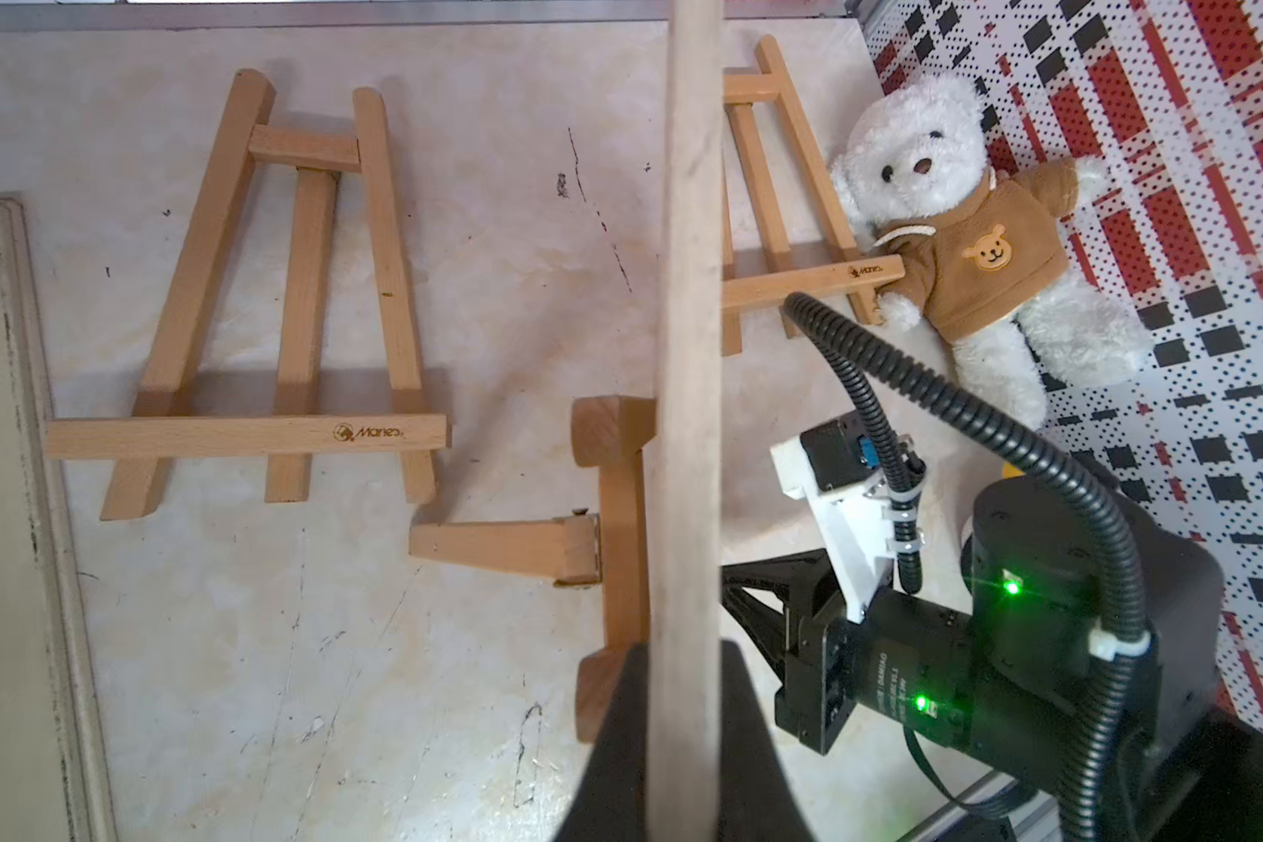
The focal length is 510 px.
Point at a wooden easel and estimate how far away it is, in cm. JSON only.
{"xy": [160, 435], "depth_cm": 27.9}
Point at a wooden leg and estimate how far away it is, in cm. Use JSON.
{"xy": [139, 476], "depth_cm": 29.5}
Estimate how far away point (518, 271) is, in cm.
40.1
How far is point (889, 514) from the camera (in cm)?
25.8
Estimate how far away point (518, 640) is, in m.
0.35
